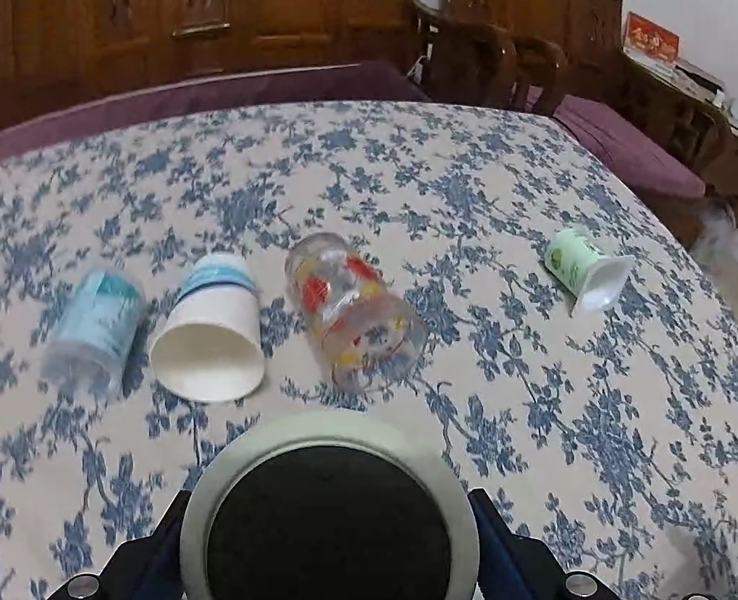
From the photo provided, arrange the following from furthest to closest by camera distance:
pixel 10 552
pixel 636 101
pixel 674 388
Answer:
pixel 636 101, pixel 674 388, pixel 10 552

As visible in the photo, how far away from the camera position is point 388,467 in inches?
3.84

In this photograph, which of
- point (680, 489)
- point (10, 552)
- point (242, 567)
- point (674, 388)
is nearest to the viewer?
point (242, 567)

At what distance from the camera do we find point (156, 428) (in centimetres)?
25.1

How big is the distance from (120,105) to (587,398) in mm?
1174

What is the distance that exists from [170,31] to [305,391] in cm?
119.3

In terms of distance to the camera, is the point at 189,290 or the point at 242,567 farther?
the point at 189,290

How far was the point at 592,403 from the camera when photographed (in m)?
0.304

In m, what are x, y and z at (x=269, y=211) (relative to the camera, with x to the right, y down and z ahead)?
(-0.096, -0.088, 0.424)

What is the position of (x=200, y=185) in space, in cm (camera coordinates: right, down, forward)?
(-17.8, -13.0, 44.9)

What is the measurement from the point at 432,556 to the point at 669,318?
431 mm

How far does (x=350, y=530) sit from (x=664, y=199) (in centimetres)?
126.1

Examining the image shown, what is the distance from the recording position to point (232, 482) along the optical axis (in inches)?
3.68

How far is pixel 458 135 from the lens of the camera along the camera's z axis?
611 millimetres

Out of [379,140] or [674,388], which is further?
[379,140]

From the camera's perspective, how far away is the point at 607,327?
366 mm

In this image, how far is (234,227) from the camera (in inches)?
15.90

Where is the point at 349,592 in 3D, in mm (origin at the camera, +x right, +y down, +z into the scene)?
(-3, 65, 85)

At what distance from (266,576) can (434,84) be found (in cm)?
112.8

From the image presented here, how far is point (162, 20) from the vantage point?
96.6cm

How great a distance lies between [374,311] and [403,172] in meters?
0.296

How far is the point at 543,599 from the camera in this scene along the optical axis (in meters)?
0.066

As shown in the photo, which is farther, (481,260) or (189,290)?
(481,260)
